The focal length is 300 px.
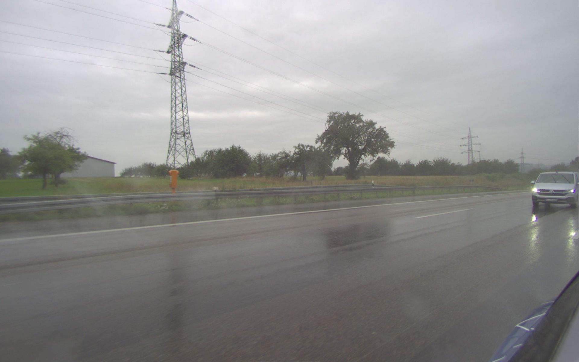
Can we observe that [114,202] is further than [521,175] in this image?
No

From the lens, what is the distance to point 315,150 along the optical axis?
4305 centimetres

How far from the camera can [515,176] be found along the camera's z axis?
63.8 m

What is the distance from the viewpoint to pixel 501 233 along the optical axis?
312 inches

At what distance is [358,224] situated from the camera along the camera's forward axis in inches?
368

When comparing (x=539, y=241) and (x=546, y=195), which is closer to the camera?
(x=539, y=241)

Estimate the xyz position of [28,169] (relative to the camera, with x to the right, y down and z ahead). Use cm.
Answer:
(-2513, -72, 2925)

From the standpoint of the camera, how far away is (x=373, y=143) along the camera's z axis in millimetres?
56169

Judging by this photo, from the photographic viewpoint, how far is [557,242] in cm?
678

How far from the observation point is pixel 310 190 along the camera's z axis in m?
19.0

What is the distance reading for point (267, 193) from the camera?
1695 centimetres

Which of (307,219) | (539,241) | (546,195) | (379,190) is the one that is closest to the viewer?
(539,241)

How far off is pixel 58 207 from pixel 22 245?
584 centimetres

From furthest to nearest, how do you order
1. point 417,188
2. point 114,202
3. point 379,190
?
1. point 417,188
2. point 379,190
3. point 114,202

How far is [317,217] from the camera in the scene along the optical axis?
431 inches

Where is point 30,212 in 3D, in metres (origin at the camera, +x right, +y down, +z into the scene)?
(-8.84, 1.18, 10.39)

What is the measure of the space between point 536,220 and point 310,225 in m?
8.19

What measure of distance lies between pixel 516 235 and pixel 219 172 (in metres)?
58.4

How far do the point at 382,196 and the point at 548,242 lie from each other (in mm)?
17084

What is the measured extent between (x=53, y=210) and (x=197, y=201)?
5.40 meters

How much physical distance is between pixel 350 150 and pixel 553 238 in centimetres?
5278

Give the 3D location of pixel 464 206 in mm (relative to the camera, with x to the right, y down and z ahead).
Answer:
(9441, 1447, 15785)

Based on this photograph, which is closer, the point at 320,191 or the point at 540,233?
the point at 540,233
